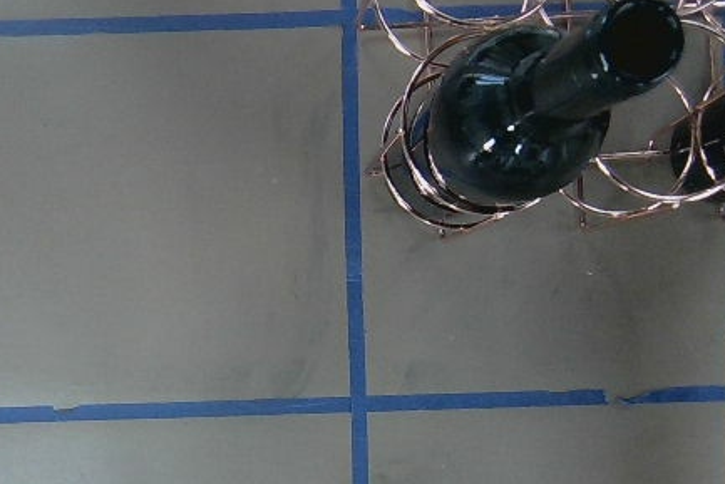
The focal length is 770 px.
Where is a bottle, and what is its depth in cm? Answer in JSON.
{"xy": [513, 124], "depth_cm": 29.7}
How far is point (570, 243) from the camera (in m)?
0.478
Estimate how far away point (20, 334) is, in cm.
47.9
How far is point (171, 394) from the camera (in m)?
0.480
